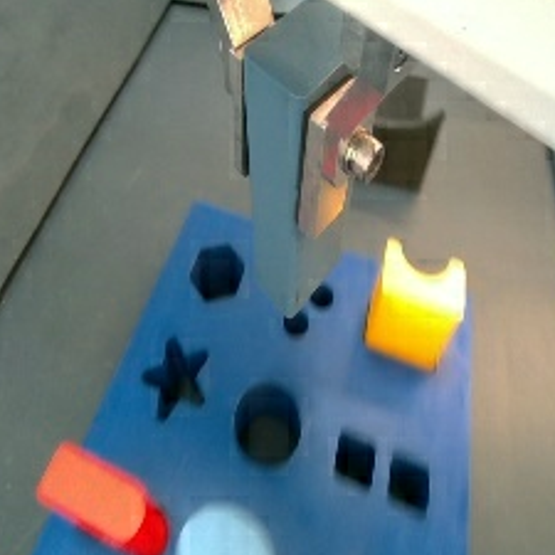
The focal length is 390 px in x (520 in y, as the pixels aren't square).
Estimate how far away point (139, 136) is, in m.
0.45
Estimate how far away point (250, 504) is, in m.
0.22
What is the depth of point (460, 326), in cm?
27.6
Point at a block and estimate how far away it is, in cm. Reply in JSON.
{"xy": [97, 497], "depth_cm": 18.0}
